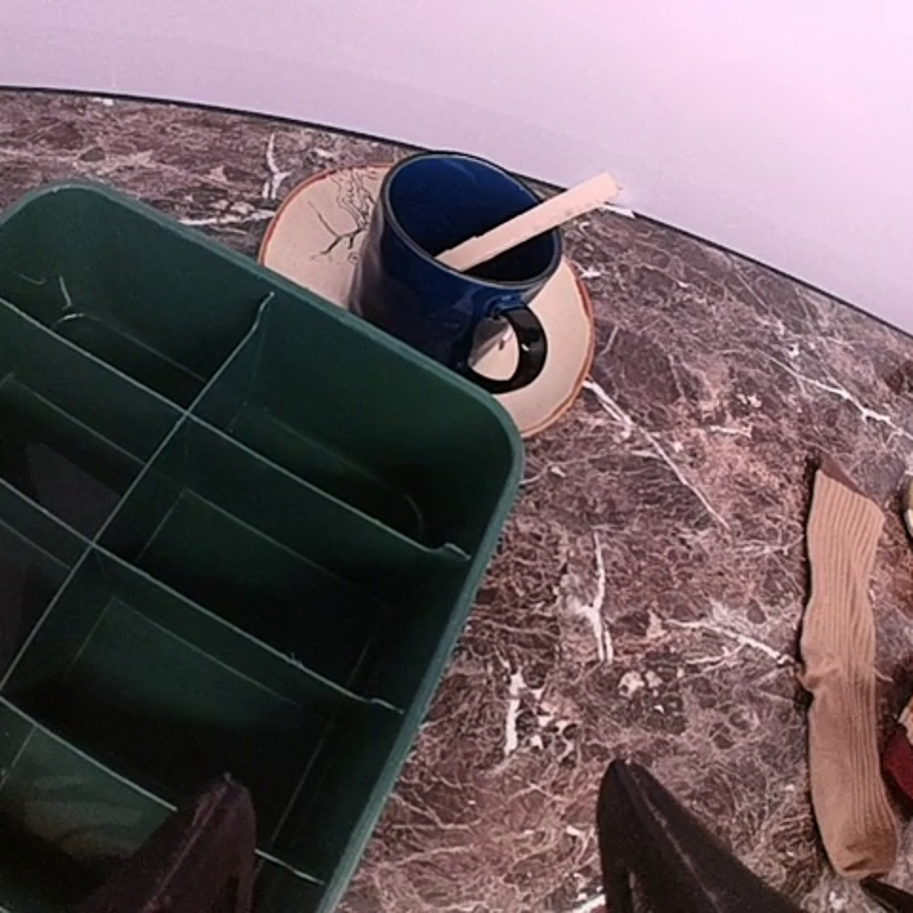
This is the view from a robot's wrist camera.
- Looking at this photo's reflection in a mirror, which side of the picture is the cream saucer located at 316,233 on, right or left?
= right
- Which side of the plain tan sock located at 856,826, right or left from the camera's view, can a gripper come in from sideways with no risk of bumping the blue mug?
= right
